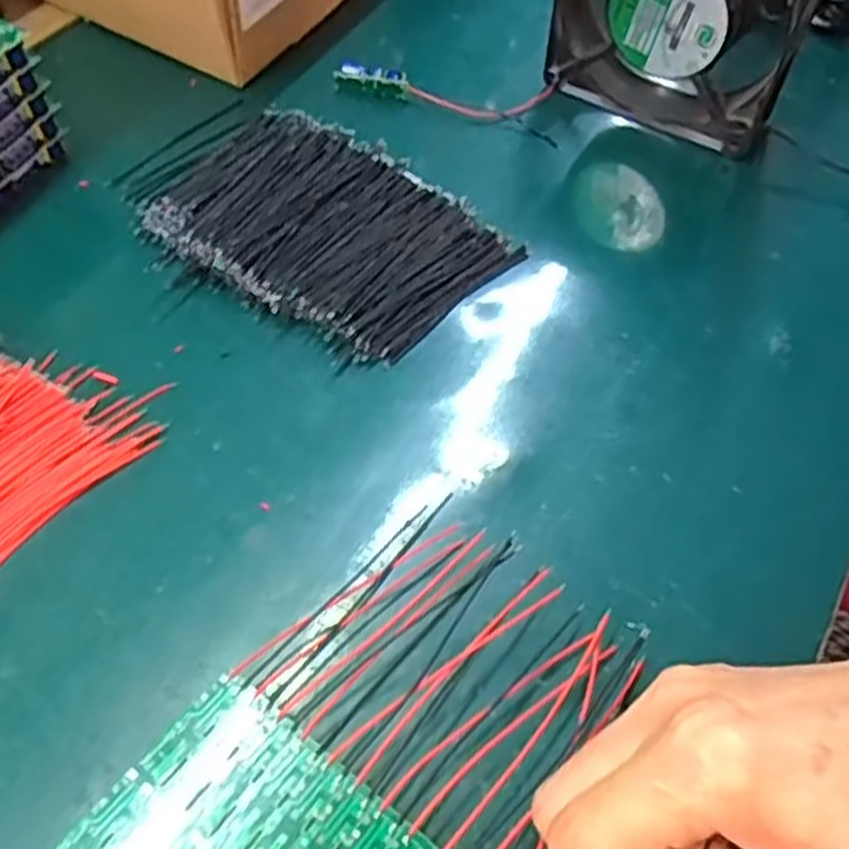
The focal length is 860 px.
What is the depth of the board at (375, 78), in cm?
48.1
